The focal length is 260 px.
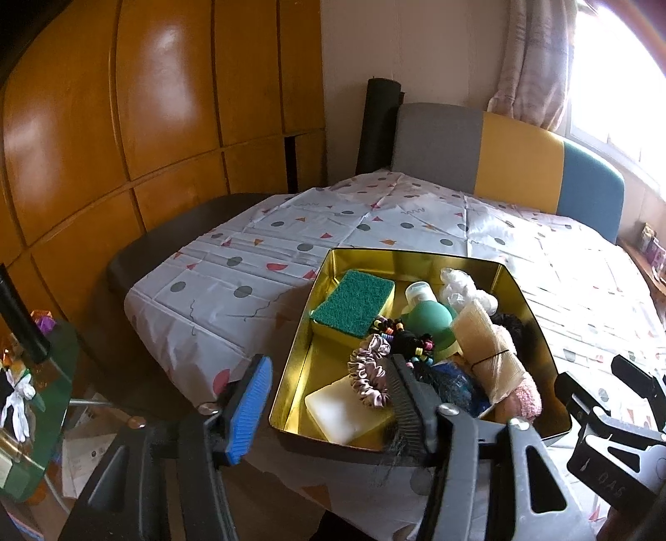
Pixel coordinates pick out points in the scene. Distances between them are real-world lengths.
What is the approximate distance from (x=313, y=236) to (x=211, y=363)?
0.32 metres

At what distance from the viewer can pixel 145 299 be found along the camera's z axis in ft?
1.23

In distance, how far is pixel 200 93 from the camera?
60.0 centimetres

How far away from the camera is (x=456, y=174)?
0.86 metres

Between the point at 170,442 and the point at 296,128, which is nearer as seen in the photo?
the point at 170,442

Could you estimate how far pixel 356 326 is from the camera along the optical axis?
0.28m

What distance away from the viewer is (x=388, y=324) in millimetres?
264

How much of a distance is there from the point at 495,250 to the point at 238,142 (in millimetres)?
954

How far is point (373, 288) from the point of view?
316 millimetres

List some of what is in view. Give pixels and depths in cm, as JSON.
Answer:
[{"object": "pale sponge block", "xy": [343, 409], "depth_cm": 20.6}]

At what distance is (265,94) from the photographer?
83.8cm

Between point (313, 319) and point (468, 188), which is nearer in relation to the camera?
point (313, 319)

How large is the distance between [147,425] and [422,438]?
89 millimetres

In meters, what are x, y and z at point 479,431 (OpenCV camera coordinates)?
(0.050, 0.046, 0.064)

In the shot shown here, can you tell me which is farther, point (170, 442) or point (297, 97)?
point (297, 97)

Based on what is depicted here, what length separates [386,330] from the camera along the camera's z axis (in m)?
0.26

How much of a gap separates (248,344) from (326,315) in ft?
0.33

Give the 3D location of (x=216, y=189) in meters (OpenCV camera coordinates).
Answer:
(-0.420, -0.382, 0.851)
